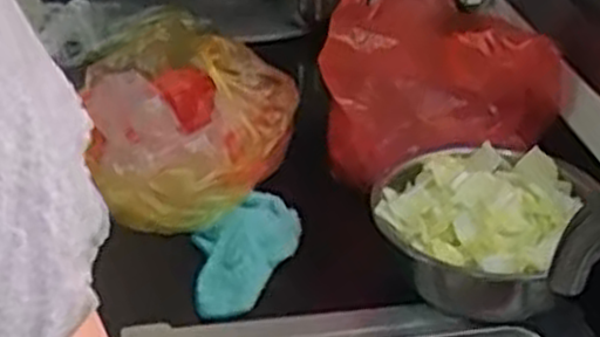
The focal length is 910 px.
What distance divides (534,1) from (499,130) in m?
0.18

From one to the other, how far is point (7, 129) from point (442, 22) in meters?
0.77

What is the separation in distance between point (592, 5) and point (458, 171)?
0.738 feet

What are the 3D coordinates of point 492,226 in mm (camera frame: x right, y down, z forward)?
(176, 53, 825)

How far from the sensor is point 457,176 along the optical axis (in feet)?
2.85

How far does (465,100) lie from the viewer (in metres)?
0.96

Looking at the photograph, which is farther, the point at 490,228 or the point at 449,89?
the point at 449,89

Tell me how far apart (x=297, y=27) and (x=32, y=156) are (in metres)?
1.14

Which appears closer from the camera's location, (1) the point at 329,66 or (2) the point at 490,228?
(2) the point at 490,228

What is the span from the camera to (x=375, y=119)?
95.0cm

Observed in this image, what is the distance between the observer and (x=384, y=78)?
972mm

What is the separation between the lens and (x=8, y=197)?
276mm

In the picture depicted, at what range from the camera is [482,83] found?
0.92m

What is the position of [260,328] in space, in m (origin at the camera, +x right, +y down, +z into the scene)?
(-0.037, 0.154, 0.883)

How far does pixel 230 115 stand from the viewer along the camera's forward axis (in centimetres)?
97.2

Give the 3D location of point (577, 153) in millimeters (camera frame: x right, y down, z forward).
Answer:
(292, -15, 943)

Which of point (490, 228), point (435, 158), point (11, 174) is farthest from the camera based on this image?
point (435, 158)

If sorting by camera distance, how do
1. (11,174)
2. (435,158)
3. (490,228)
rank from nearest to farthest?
(11,174), (490,228), (435,158)

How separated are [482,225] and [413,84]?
201 millimetres

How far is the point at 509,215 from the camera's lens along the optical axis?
2.800 feet

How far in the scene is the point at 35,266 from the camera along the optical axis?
28.6cm

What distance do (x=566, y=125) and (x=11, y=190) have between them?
0.80 metres

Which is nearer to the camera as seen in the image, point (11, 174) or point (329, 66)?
point (11, 174)
